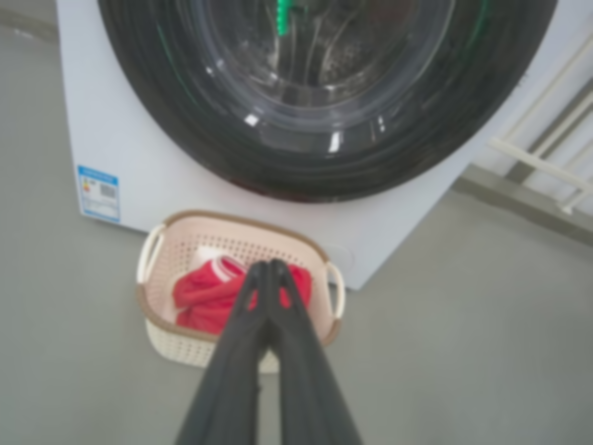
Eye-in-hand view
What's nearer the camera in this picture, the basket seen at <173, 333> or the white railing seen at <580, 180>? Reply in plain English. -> Pretty sure it's the basket.
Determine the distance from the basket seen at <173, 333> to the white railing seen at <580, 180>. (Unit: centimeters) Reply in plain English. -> Around 181.0 centimeters.
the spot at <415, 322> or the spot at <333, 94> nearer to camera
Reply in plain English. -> Should be the spot at <333, 94>.
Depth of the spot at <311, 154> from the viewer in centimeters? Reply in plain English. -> It's roughly 40.5 centimeters from the lens.
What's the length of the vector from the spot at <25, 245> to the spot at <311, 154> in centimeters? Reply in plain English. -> Around 48.1 centimeters.
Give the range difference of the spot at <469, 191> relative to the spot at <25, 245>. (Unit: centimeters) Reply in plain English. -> It's 86.5 centimeters farther away.
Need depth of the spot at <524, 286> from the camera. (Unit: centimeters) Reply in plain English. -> Approximately 93.9 centimeters.
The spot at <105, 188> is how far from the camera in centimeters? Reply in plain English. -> It's 47.7 centimeters away.
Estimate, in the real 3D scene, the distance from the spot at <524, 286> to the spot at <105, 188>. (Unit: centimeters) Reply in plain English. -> roughly 113.2 centimeters
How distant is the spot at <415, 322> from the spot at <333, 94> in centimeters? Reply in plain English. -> 50.5 centimeters or so.
